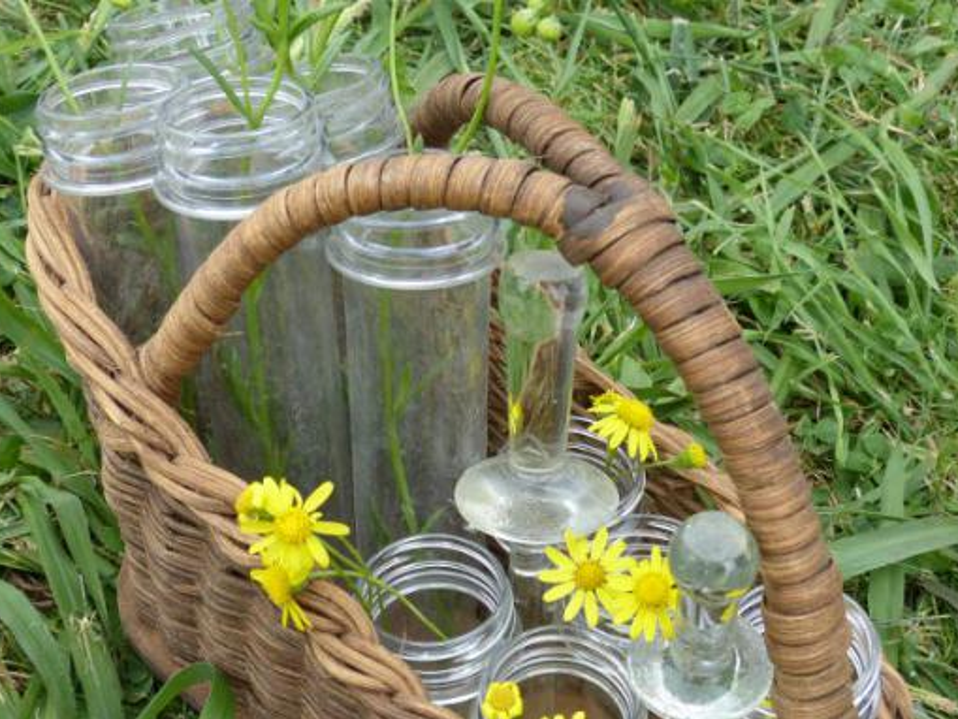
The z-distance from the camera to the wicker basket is 60.2 centimetres.
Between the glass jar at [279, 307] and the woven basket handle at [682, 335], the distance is 17.7 centimetres.
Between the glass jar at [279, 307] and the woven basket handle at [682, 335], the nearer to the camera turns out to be the woven basket handle.
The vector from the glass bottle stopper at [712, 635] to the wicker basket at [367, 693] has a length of 10.0 centimetres.
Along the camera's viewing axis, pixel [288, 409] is 69.7 centimetres out.
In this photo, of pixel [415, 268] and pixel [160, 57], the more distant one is pixel [160, 57].
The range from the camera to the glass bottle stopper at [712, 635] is 59.8 centimetres.
